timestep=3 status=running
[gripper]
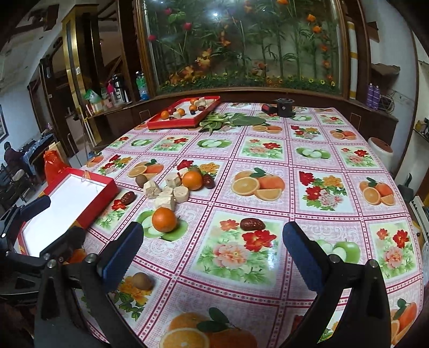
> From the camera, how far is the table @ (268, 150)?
0.355 m, roughly.
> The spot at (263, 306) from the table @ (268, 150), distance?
Looks like 0.311 m.
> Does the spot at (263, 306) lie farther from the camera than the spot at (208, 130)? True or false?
false
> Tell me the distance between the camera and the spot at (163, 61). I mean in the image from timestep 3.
1.245 m from the camera.
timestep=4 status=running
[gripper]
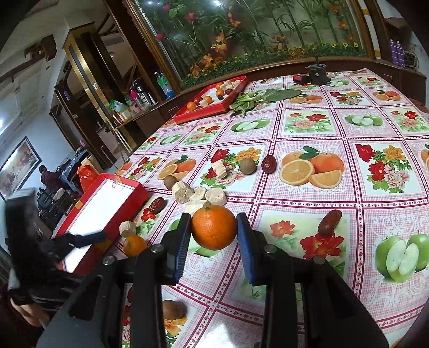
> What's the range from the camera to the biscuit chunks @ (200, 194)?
It's roughly 0.218 m from the lens.
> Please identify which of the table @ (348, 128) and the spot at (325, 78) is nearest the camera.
That would be the table @ (348, 128).
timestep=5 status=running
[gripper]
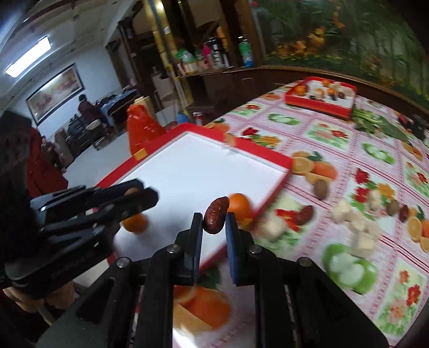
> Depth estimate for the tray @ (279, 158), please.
The tray @ (279, 158) sits about 0.223 m away.
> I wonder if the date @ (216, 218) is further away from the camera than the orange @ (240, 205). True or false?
false
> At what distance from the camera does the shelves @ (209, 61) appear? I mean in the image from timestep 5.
Close to 1.526 m.
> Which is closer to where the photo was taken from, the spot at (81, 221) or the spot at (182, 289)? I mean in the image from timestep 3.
It looks like the spot at (182, 289) is nearer.
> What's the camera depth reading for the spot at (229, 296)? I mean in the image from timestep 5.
About 0.130 m from the camera.
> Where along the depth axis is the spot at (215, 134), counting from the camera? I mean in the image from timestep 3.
It's about 0.449 m away.
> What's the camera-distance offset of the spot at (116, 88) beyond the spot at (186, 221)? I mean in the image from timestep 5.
It's 3.569 m farther away.
